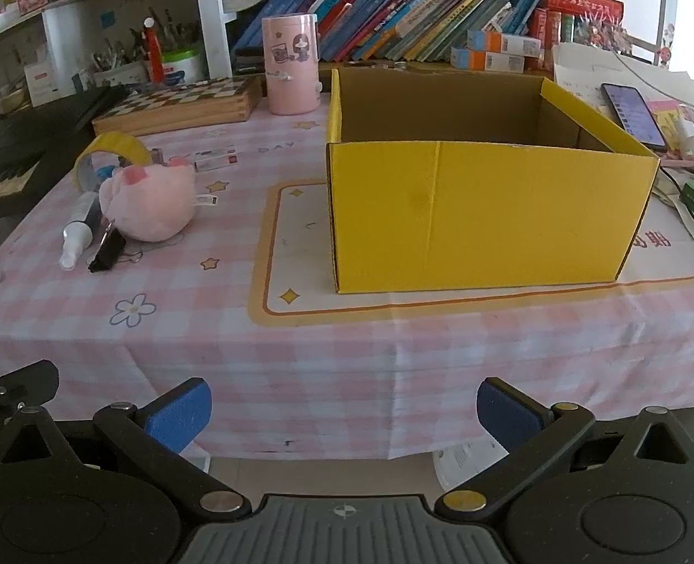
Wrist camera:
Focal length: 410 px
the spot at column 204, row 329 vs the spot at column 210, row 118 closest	spot at column 204, row 329
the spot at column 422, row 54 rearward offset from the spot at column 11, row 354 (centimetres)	46
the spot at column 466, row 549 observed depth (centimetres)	5
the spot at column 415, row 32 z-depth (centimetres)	72
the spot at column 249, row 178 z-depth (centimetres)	46
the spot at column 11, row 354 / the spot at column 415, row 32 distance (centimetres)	85
